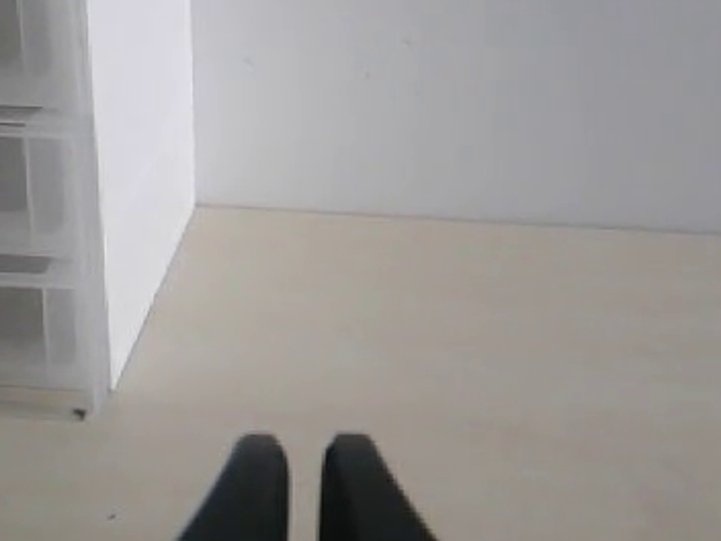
If you measured from the camera, would pixel 701,455 or pixel 480,109 be closer? Answer in a sentence. Looking at pixel 701,455 and pixel 480,109, the camera sits closer to pixel 701,455.
Based on this photo, what's the distance between pixel 701,455 and pixel 592,140? Give it in cm. Answer in a sentence. Pixel 701,455 and pixel 592,140 sit about 26.8 cm from each other.
Camera-to-pixel 506,263 range? Give it in cm. Answer in a sentence. From the lens, pixel 506,263 is about 66.6 cm away.
Estimate depth: pixel 416,199. Give it in cm. Answer in a sentence. Relative to the camera, pixel 416,199 sits at a depth of 71.1 cm.
Work out how far pixel 351,230 is from the camera's viewpoint. Give it in cm. Answer in a sentence. The camera is separated from pixel 351,230 by 70.4 cm.
Can you estimate how far pixel 351,230 is from pixel 480,109? Give it in cm. Answer in a sentence. The distance of pixel 480,109 from pixel 351,230 is about 12.1 cm.
how far is it pixel 416,199 to pixel 670,214
Give it in cm. Answer in a sentence. Pixel 670,214 lies at a distance from pixel 416,199 of about 17.5 cm.
